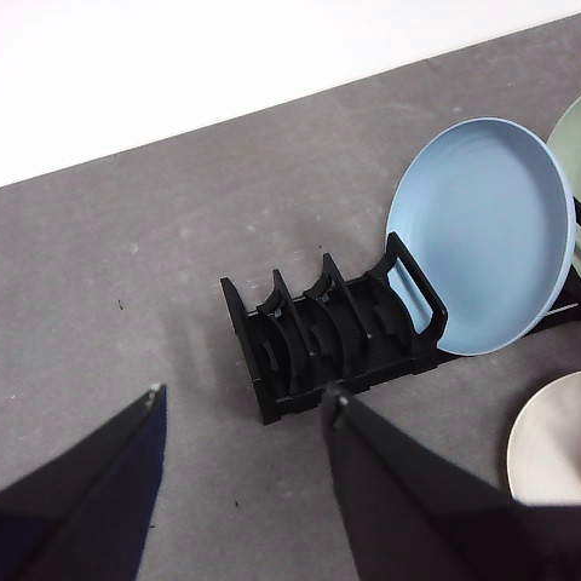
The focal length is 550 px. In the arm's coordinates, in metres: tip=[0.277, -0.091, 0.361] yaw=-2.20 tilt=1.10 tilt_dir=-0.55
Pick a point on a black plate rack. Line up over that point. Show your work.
Black plate rack: at (333, 339)
Going straight down, the gripper lands: below the image
Offset right in the image ≈ 0.038 m
Offset up in the image ≈ 0.252 m
Image right, in the arm's axes = (cos(yaw), sin(yaw)) = (cos(-2.20), sin(-2.20)) = (-0.589, -0.808)
Image up, in the arm's axes = (-sin(yaw), cos(yaw)) = (0.808, -0.589)
Move = offset right × image right + offset up × image up = 0.038 × (-0.589, -0.808) + 0.252 × (0.808, -0.589) = (0.181, -0.179) m
Goal = tip + move = (0.277, -0.091) + (0.181, -0.179) = (0.458, -0.270) m
Length of the move = √(0.181² + (-0.179)²) = 0.255 m
Lined up before the move (within 0.02 m)? 0.255 ≥ 0.02, so no
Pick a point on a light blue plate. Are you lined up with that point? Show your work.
Light blue plate: at (483, 231)
Going straight down, the gripper lands: below the image
Offset right in the image ≈ 0.175 m
Offset up in the image ≈ 0.295 m
Image right, in the arm's axes = (cos(yaw), sin(yaw)) = (cos(-2.20), sin(-2.20)) = (-0.589, -0.808)
Image up, in the arm's axes = (-sin(yaw), cos(yaw)) = (0.808, -0.589)
Move = offset right × image right + offset up × image up = 0.175 × (-0.589, -0.808) + 0.295 × (0.808, -0.589) = (0.135, -0.315) m
Goal = tip + move = (0.277, -0.091) + (0.135, -0.315) = (0.412, -0.406) m
Length of the move = √(0.135² + (-0.315)²) = 0.343 m
Lined up (within 0.02 m)? 0.343 ≥ 0.02, so no
